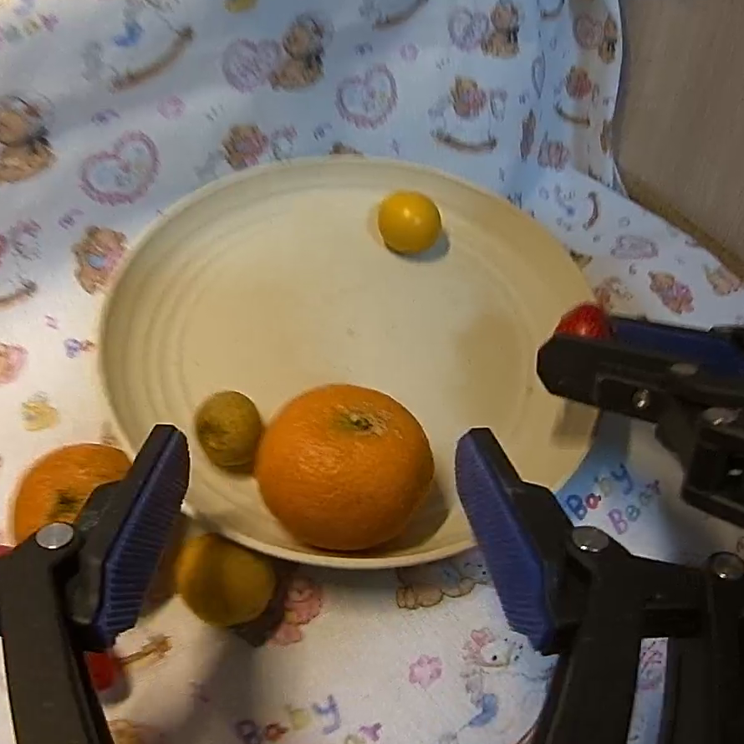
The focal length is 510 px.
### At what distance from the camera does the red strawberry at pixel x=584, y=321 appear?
14.1 centimetres

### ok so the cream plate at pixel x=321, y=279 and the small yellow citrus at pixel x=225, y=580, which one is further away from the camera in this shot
The cream plate

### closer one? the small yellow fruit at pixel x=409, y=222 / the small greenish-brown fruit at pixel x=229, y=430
The small greenish-brown fruit

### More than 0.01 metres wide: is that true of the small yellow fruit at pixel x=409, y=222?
Yes

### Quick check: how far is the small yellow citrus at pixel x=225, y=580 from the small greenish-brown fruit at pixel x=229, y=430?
4.8 centimetres

